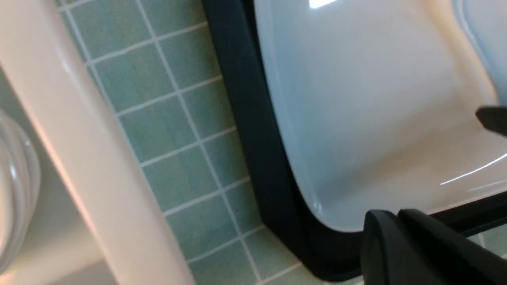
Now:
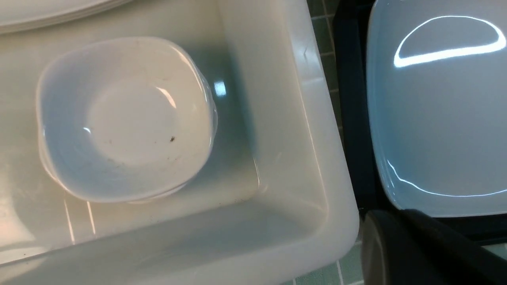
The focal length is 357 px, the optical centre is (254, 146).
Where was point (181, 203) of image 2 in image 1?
[29, 272]
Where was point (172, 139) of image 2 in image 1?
out of view
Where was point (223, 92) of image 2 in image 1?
hidden
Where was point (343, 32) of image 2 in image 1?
out of view
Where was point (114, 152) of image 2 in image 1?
out of view
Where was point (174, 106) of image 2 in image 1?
out of view
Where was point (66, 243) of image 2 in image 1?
out of view
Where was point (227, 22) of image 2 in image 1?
out of view
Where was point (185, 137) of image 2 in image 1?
out of view
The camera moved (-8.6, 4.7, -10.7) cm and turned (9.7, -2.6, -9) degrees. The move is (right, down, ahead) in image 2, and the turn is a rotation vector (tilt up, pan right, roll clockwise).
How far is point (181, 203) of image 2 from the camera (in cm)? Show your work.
Same point in image 1: (29, 272)
Lens distortion: small
With the camera's turn undone = (29, 272) rotated by (-9.7, 2.6, 9) degrees = (14, 301)
Shift in x = 14 - 181 = -167 px
Pixels from centre = 14 - 254 = -240 px
Depth = (focal length * move right - pixels from centre * move ahead) / shift = (357 * (-8.6) - (-240) * (-10.7)) / (-167) = (-3070.2 - 2568) / (-167) = -5638.2 / (-167) = 33.8 cm
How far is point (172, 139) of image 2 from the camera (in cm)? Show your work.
Same point in image 1: out of view, so can't triangulate
Depth by eye ≈ 29.9 cm
